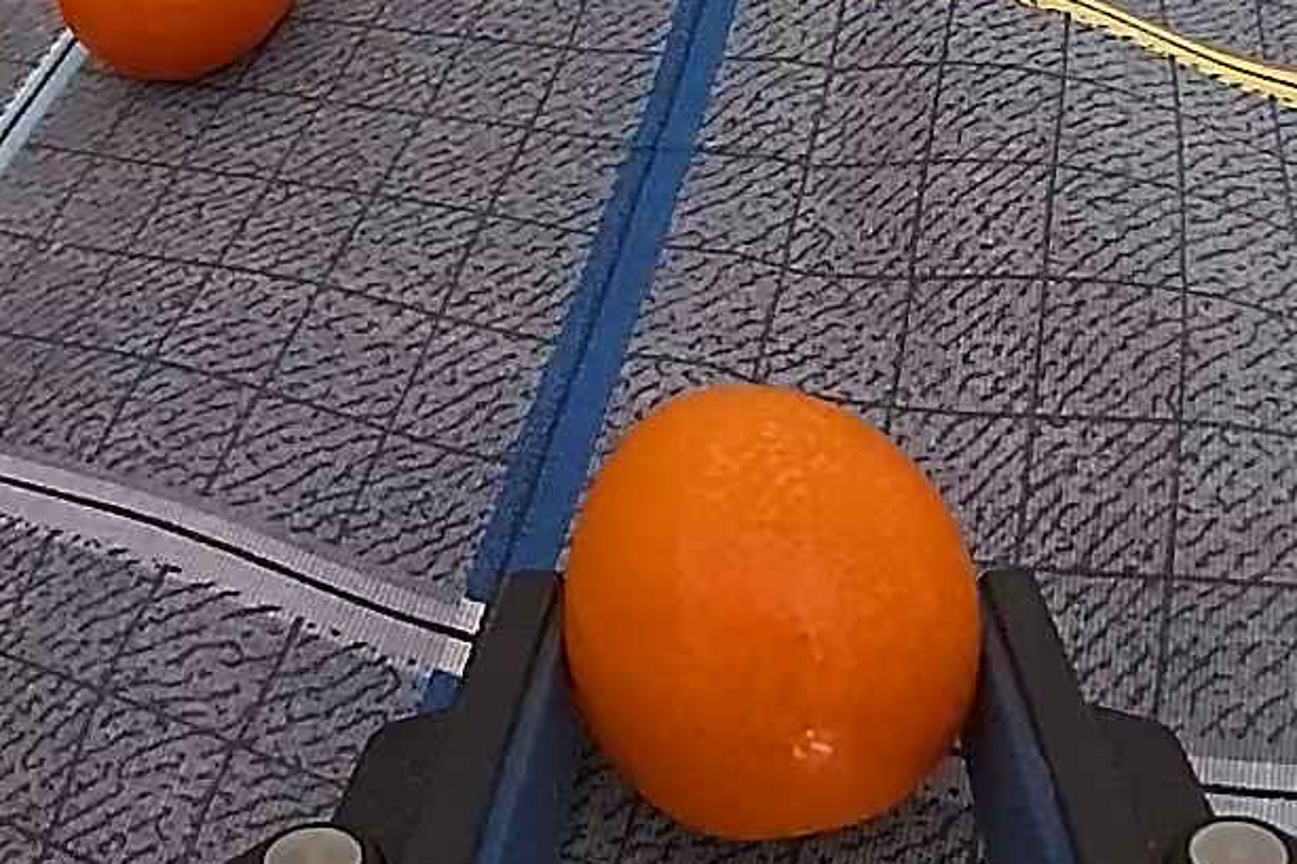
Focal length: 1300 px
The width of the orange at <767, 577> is 34 mm.
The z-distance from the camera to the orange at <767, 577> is 98 mm.
